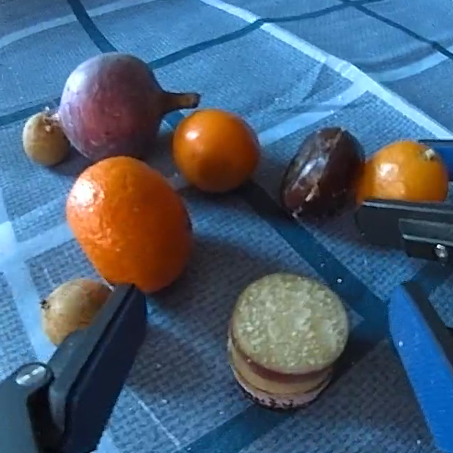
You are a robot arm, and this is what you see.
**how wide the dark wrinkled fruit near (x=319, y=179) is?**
0.026 metres.

